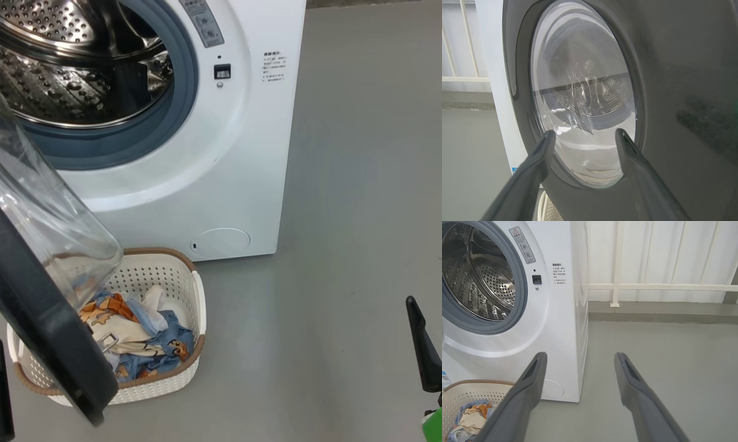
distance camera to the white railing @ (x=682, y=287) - 45.4in
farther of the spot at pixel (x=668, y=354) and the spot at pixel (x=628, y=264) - the spot at pixel (x=628, y=264)
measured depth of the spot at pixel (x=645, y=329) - 43.0in
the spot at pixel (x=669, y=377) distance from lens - 29.2in
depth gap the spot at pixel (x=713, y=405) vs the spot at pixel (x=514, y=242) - 10.1in
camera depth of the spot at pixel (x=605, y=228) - 40.9in
